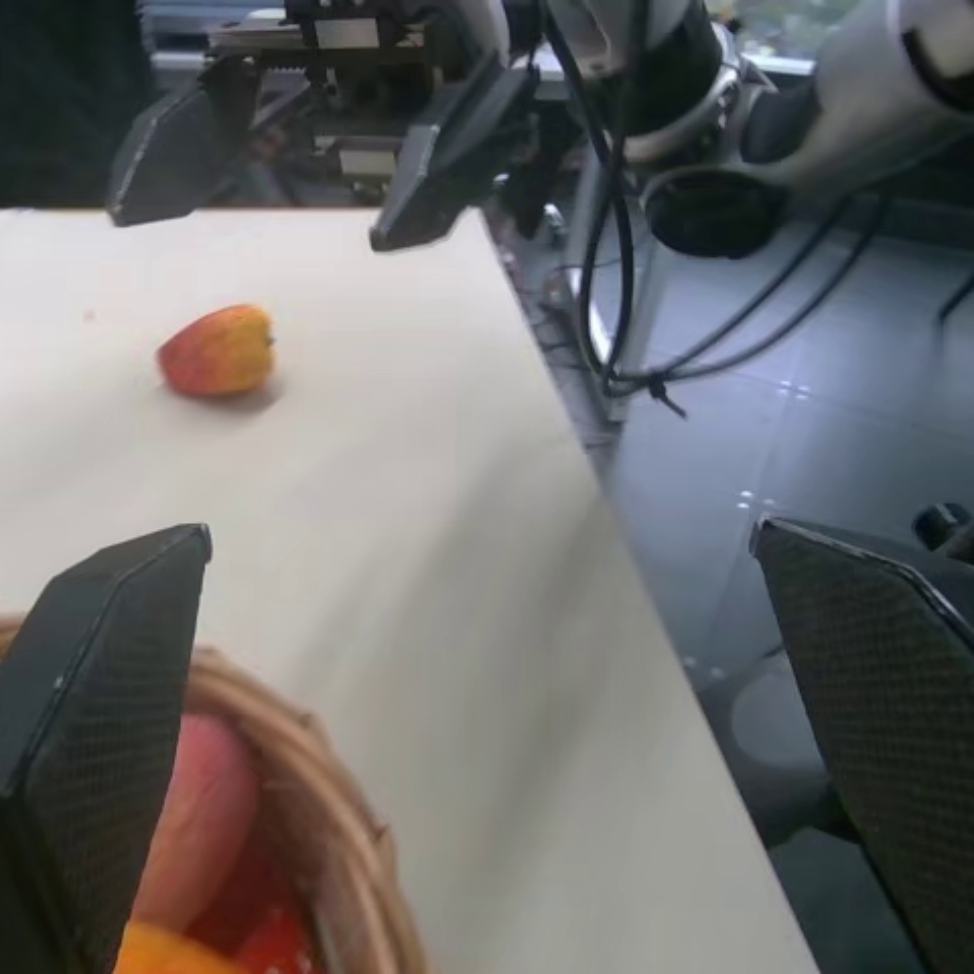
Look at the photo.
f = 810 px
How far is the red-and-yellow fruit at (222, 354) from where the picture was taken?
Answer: It's about 458 millimetres away.
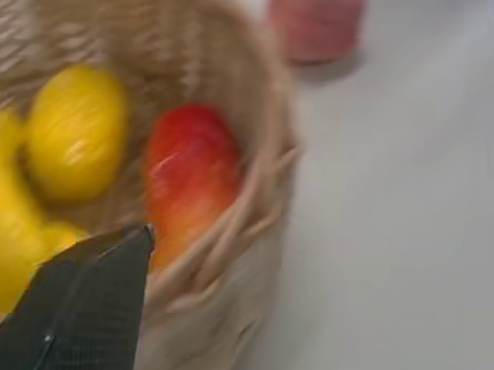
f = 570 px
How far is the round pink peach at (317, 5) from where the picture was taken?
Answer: It's about 335 millimetres away.
